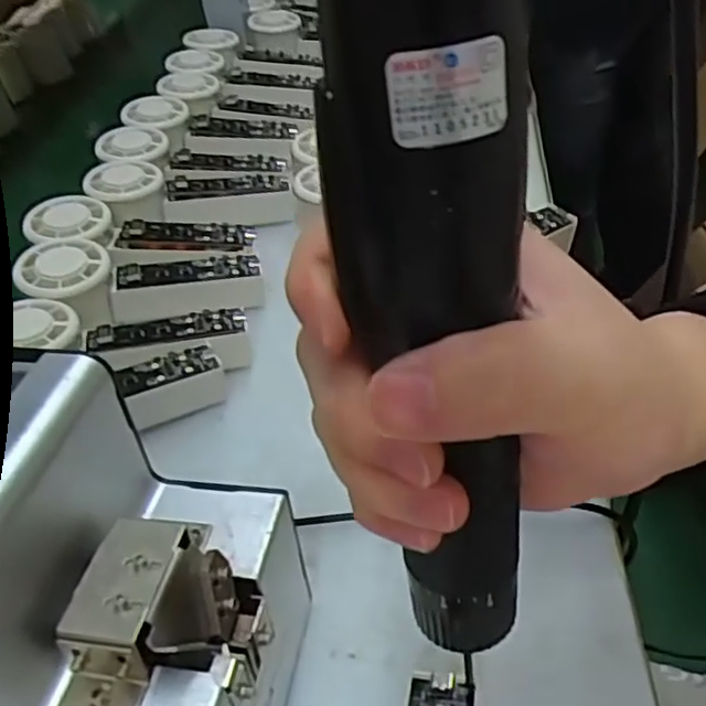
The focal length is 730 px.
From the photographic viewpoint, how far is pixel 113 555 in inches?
9.20

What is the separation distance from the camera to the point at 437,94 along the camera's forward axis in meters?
0.123

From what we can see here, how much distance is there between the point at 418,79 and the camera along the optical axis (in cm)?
12.1

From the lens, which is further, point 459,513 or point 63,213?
point 63,213

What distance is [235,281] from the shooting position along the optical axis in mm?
475

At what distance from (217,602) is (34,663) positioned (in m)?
0.058

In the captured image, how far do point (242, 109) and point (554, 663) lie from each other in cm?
54.6

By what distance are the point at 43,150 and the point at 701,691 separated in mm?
1134

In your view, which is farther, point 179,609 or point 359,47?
point 179,609

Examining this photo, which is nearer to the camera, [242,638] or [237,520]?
[242,638]

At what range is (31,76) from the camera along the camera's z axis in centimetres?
92.2

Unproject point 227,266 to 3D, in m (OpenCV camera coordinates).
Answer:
(-0.082, -0.057, 0.478)

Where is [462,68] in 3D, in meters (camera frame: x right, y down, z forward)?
(0.018, -0.047, 0.121)

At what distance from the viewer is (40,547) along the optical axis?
23.9cm

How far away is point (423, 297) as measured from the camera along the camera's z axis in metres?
0.163

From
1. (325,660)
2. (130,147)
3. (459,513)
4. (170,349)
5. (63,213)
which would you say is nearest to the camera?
(459,513)

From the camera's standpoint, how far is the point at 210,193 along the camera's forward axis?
55.0cm

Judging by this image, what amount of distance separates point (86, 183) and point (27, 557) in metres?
0.366

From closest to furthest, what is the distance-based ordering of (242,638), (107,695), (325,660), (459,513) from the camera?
(459,513), (107,695), (242,638), (325,660)

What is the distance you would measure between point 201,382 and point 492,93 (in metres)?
0.310

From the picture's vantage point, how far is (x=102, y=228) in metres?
0.494

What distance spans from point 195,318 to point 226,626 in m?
0.232

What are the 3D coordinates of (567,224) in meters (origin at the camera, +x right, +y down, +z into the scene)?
(0.140, -0.084, 0.474)
